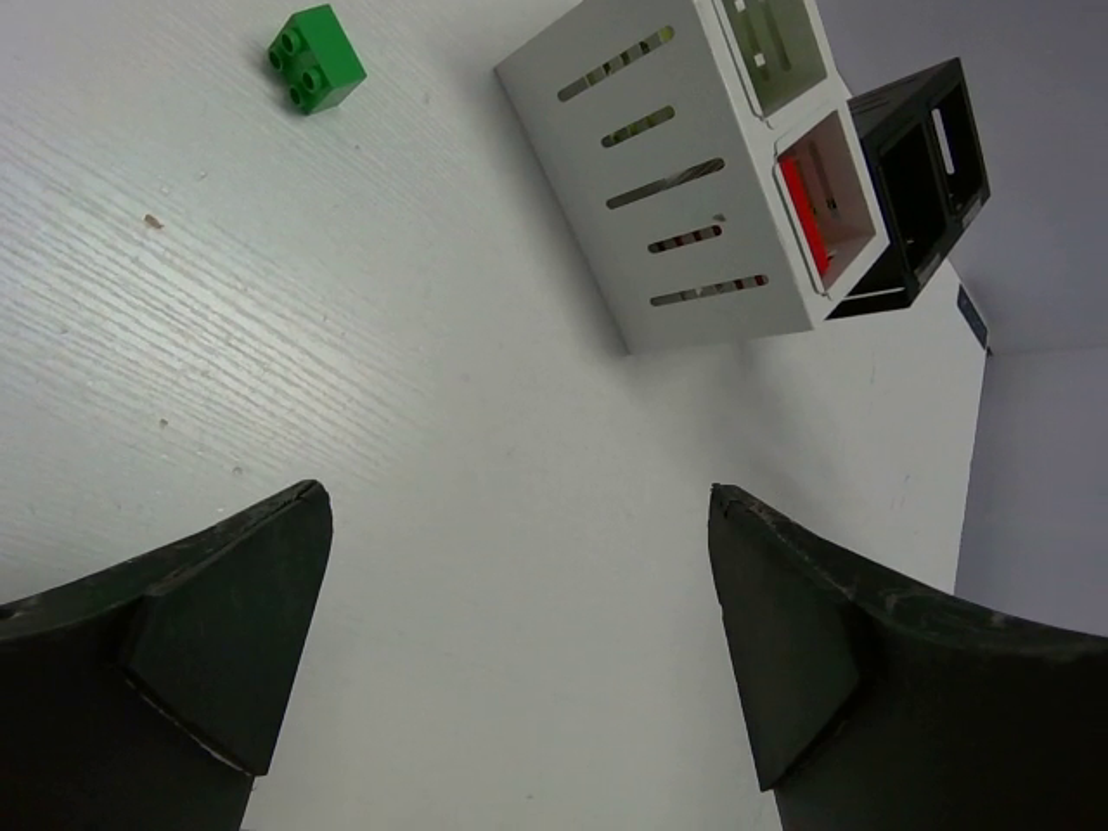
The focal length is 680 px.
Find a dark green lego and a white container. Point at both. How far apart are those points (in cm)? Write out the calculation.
Dark green lego: pixel (314, 52), depth ≈ 28.1 cm
White container: pixel (663, 116), depth ≈ 32.9 cm
Offset in the image plane ≈ 15.5 cm
Depth offset = 32.9 − 28.1 = 4.8 cm
Distance = √(offset in the image plane² + depth offset²) = √(15.5² + 4.8²) = 16.2 cm
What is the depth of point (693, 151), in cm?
32.8
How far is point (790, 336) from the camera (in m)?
0.568
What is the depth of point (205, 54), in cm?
28.2
